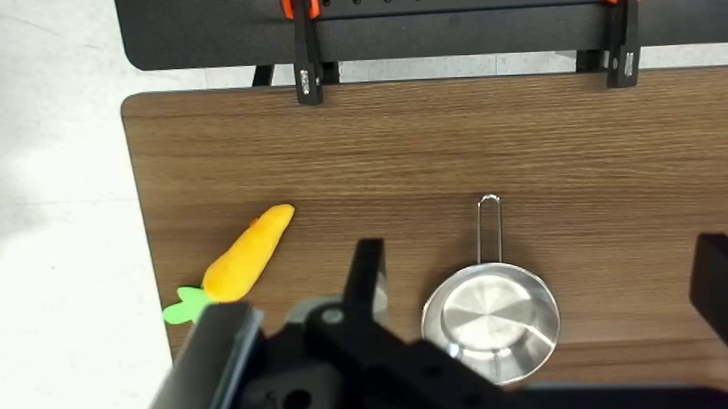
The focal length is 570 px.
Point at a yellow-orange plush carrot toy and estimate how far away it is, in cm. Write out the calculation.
Pixel: (235, 271)
Endpoints: (209, 298), (294, 212)
Size in the image = sqrt((294 - 209)^2 + (298 - 212)^2) = 121 px
True size: about 10.5 cm
Distance from the camera = focal length * true size / size in the image = 570 * 10.5 / 121 = 49.5 cm
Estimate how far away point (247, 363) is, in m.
0.100
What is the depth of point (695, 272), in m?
0.164
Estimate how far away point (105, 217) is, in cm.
127.6
